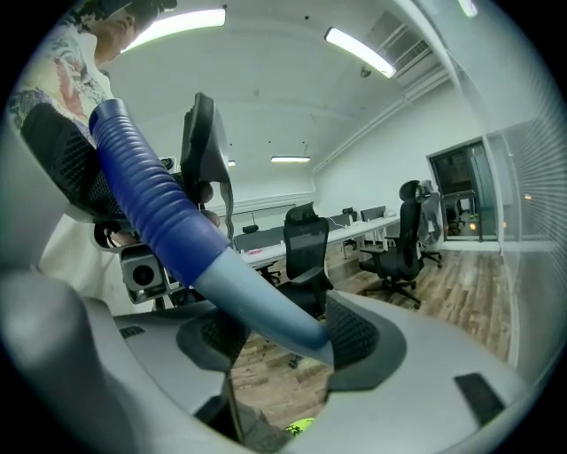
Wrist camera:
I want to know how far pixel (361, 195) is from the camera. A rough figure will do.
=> 3.8m
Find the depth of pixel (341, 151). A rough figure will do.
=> 4.0m
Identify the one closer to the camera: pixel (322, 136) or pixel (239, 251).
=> pixel (239, 251)
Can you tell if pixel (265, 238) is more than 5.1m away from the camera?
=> no
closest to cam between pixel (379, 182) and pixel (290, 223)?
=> pixel (290, 223)
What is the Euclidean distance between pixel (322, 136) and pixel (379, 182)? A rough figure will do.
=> 2.5m
